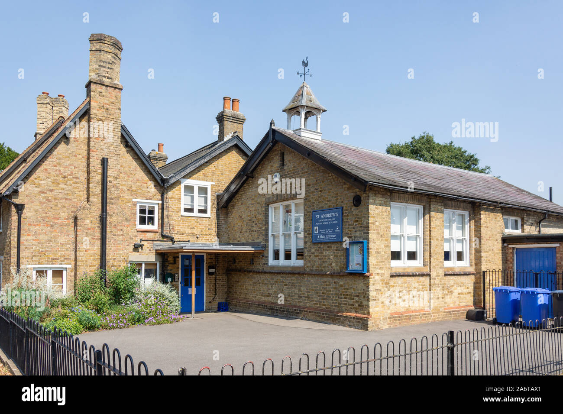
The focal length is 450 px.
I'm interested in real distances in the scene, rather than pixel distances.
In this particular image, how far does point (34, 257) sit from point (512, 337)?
14.2m

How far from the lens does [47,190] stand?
15492 millimetres

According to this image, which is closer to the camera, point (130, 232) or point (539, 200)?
point (130, 232)

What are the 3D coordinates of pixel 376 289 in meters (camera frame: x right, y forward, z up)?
(2.68, 12.59, -2.31)

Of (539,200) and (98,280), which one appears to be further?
(539,200)

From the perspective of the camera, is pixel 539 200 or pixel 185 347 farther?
pixel 539 200

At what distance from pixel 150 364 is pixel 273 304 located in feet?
25.1

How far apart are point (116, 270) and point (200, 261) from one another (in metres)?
3.65

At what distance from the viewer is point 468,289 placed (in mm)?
15227

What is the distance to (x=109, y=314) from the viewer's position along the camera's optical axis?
14203 millimetres

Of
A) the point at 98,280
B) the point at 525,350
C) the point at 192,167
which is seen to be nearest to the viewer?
the point at 525,350

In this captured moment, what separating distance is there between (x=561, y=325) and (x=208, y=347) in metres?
8.80

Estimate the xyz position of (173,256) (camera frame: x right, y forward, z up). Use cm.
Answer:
(-426, 1766, -195)

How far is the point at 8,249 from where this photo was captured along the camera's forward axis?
1509 centimetres

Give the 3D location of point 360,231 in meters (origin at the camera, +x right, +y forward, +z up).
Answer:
(2.26, 12.90, -0.69)

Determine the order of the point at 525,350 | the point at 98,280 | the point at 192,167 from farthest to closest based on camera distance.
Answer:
the point at 192,167
the point at 98,280
the point at 525,350

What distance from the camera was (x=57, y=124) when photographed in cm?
1870

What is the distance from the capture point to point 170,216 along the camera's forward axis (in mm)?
17969

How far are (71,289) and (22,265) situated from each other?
174 centimetres

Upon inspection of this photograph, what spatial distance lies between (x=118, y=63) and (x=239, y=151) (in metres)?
6.24

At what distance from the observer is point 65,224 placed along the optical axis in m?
15.7

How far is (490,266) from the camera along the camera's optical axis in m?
15.8
